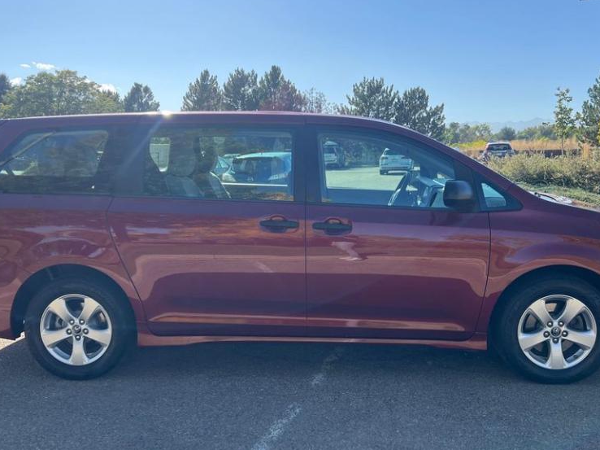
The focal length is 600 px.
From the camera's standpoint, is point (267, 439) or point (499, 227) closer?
point (267, 439)

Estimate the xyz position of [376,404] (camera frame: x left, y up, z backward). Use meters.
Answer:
(-0.48, -1.14, -3.81)

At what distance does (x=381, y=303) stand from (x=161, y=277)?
1.51 meters

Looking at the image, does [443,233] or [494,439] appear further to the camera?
[443,233]

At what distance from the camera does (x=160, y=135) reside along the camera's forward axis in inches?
169

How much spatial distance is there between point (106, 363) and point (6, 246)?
1063 millimetres

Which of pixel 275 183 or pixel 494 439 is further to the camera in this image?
pixel 275 183

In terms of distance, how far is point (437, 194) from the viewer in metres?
4.12

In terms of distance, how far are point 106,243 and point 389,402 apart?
2.16m

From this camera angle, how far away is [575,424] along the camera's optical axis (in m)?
3.52

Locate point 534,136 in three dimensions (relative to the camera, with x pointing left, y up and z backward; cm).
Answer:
(-2909, 1098, -7487)

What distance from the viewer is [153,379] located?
426cm

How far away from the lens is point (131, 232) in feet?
13.4

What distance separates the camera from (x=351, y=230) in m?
3.97

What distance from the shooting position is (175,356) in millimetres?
4740

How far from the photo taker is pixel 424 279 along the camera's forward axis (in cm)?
400

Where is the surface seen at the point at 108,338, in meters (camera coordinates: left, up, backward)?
(1.33, -0.79, -4.18)

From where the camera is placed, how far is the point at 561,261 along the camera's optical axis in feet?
13.0

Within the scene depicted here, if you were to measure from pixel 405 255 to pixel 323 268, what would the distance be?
55 cm

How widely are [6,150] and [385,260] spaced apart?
2.80 metres

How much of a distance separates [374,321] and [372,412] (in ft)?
2.09
